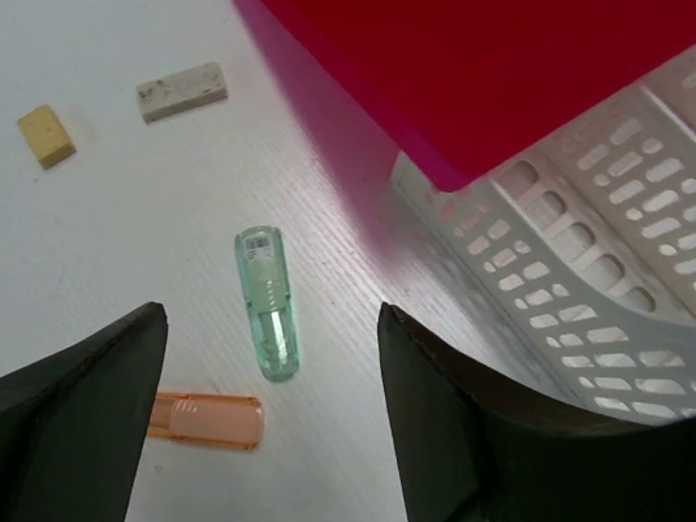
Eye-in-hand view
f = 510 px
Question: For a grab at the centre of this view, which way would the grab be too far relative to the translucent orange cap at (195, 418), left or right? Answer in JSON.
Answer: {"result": "right"}

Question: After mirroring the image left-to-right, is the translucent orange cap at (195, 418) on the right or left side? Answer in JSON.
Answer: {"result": "right"}

